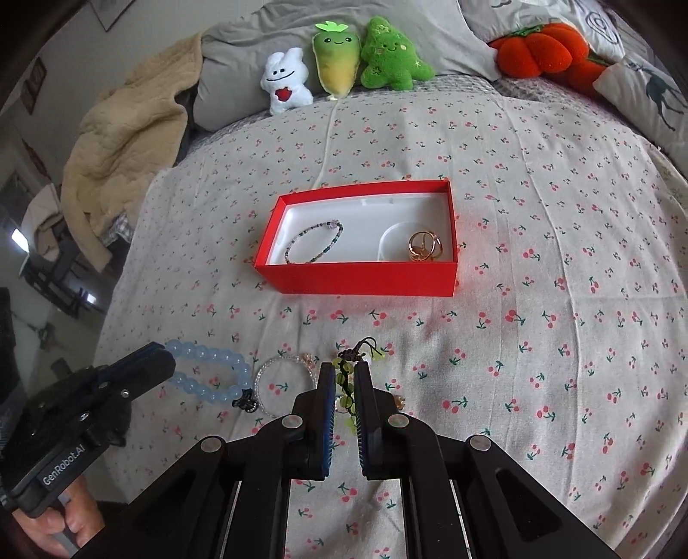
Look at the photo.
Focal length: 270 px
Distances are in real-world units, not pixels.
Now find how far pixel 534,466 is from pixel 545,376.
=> 73 mm.
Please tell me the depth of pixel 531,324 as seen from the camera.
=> 184 mm.
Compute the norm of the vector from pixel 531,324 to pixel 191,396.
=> 344 mm.
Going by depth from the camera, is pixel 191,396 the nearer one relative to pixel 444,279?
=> No.
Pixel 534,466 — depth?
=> 130 mm.
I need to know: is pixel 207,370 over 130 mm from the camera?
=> Yes.
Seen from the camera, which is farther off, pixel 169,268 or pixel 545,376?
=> Pixel 169,268.
